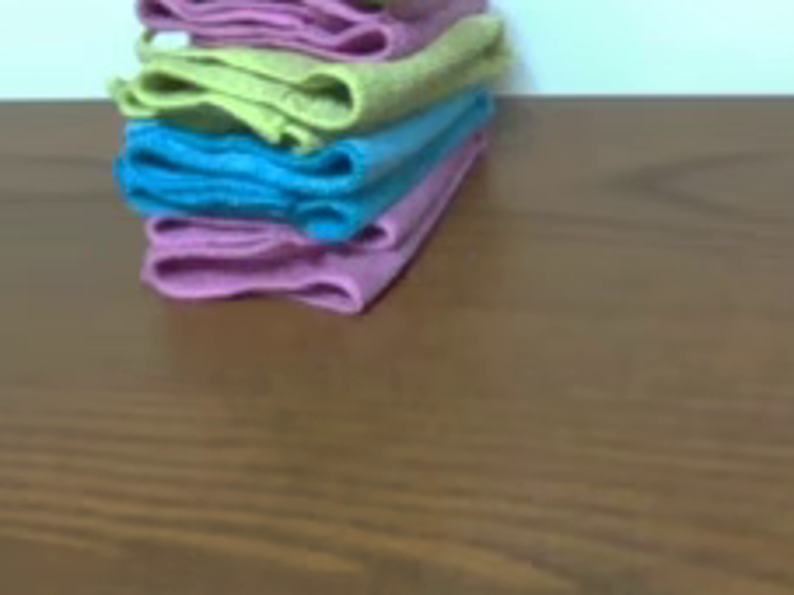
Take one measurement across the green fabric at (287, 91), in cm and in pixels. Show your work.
Actual span ~ 17.3 cm
Opposite edges: (121, 105), (501, 73)
Span in pixels = sqrt((501 - 121)**2 + (105 - 73)**2) = 381 px
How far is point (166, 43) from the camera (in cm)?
45.5
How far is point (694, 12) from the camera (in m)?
0.588
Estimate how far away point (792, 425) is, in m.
0.376
